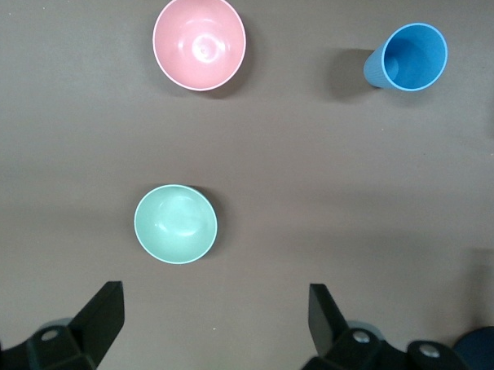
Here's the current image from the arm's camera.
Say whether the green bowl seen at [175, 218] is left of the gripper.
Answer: Yep.
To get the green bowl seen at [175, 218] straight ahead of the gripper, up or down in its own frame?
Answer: Down.
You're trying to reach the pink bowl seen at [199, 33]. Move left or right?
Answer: Left.
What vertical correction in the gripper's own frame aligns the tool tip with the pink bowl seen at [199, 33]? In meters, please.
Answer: Up by 0.240 m.
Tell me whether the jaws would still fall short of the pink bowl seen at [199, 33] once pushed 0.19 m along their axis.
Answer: Yep.
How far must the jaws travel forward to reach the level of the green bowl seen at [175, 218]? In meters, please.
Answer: 0.391 m.
